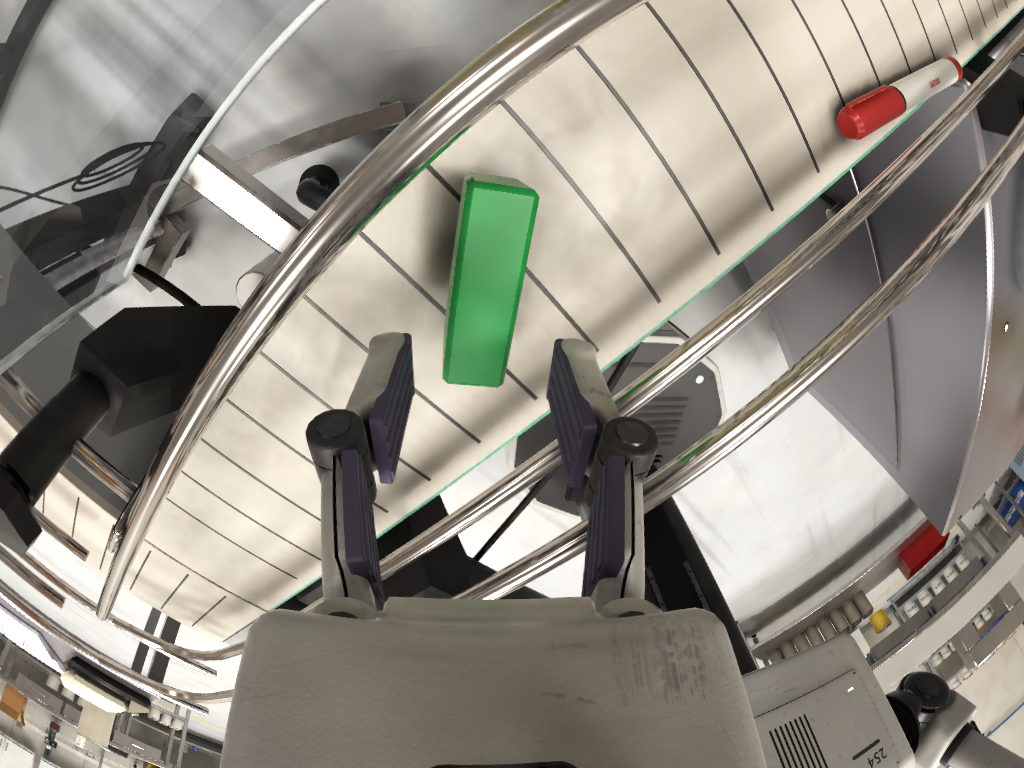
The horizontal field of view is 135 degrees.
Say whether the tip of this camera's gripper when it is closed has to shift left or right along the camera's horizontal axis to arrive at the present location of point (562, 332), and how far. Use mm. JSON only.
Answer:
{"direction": "right", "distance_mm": 32}

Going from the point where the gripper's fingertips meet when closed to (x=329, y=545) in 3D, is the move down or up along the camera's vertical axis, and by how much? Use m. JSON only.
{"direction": "down", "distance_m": 0.031}

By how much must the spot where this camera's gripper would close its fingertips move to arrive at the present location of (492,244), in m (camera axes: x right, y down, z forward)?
(0.004, -0.044, -0.010)

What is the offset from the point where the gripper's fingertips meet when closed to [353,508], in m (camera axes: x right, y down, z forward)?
(-0.022, 0.023, -0.056)

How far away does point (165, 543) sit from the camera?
244mm

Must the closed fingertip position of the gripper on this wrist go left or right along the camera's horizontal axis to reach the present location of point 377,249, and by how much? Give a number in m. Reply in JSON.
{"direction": "left", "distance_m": 0.045}

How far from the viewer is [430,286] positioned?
0.177 meters

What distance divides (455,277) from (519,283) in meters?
0.020

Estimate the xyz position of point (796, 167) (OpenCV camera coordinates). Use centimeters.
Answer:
(13.9, -10.5, 16.2)

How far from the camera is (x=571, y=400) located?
0.389 feet

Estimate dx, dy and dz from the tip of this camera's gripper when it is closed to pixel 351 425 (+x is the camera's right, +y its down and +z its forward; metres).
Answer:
(-0.029, 0.008, -0.038)

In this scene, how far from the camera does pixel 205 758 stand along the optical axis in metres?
3.685

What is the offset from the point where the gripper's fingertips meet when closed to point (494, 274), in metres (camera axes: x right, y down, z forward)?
(0.004, -0.036, -0.004)

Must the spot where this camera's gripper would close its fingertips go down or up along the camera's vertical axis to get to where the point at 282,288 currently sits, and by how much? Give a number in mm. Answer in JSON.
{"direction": "up", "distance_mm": 22}

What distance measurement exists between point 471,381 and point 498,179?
0.071m

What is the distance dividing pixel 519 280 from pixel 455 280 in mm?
20

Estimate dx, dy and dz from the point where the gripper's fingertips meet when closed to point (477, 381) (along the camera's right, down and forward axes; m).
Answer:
(-0.003, -0.003, 0.015)

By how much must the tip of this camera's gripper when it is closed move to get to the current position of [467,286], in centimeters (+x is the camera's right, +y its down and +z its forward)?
(-0.4, -3.2, -0.4)

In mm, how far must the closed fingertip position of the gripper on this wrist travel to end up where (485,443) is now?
93

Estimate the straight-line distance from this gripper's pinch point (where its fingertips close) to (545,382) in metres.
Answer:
0.077
